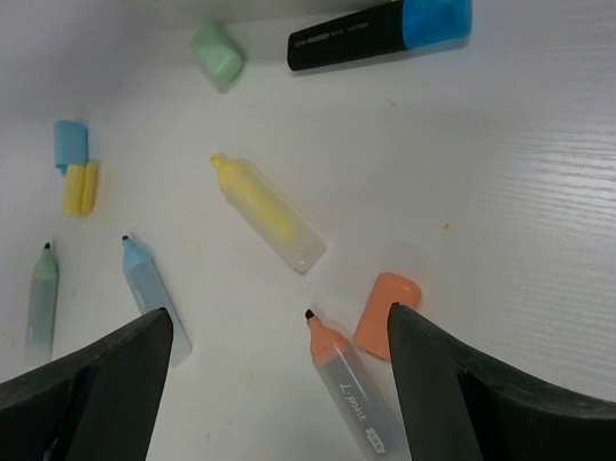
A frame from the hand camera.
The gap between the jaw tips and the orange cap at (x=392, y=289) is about 9 cm.
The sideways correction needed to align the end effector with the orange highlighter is 5 cm to the right.
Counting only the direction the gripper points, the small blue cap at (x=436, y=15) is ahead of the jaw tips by 16 cm.
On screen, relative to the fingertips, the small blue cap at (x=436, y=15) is higher.
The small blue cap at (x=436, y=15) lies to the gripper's right.
